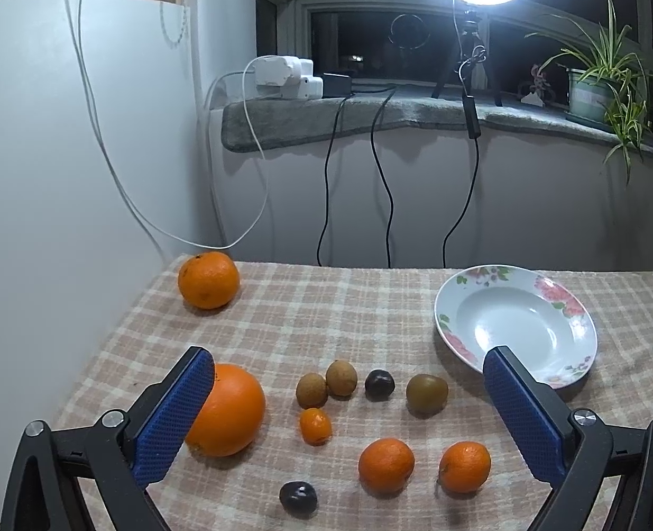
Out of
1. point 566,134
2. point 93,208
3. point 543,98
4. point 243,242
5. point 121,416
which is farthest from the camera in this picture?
point 543,98

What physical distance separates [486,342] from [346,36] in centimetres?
119.8

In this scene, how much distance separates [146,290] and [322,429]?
0.30 meters

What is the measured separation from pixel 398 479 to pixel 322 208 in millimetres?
471

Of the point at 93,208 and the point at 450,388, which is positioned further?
the point at 93,208

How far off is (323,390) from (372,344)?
0.08 meters

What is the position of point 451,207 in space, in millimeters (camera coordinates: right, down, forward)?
(219, -101, 537)

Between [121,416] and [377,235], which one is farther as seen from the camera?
[377,235]

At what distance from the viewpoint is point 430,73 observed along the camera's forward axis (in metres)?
1.05

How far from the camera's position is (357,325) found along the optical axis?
0.33 m

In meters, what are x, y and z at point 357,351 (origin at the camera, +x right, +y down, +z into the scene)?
(0.029, 0.082, 0.302)

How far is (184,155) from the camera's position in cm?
48.0

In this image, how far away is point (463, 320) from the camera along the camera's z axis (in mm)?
306

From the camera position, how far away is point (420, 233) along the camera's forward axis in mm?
573

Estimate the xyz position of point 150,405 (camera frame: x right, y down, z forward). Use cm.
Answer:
(-4.9, 3.8, 7.4)

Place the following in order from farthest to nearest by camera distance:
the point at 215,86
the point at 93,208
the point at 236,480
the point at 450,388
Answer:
the point at 215,86 > the point at 93,208 > the point at 450,388 > the point at 236,480

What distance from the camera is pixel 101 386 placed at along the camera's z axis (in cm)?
25.7

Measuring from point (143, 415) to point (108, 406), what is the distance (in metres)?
0.25

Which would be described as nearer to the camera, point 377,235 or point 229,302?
point 229,302

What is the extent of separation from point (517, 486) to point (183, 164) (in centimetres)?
58.7

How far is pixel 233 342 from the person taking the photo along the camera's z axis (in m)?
0.32

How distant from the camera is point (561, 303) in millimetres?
292

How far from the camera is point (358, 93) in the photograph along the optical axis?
51.1cm
